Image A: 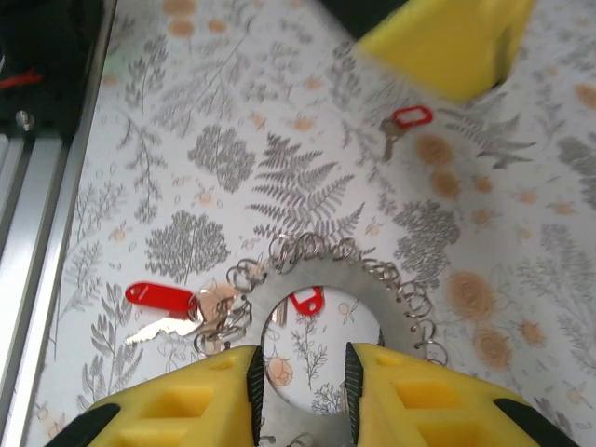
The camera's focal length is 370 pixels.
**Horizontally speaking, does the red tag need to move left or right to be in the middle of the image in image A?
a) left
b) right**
b

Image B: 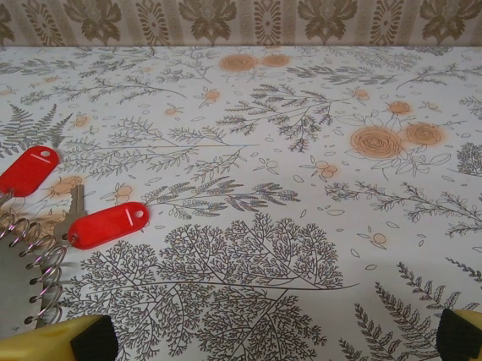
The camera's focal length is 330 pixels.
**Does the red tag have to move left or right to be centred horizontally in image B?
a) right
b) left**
a

